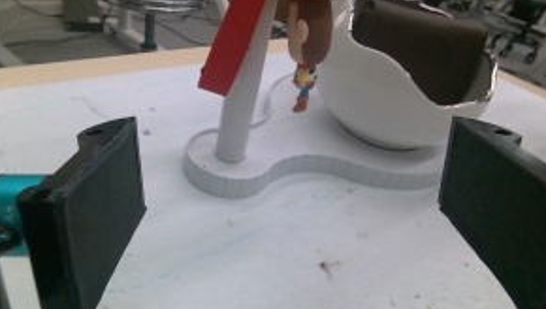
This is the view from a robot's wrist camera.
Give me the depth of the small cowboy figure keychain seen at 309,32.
~0.195 m

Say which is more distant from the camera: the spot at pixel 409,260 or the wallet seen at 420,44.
the wallet seen at 420,44

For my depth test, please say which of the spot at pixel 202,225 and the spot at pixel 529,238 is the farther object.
the spot at pixel 202,225

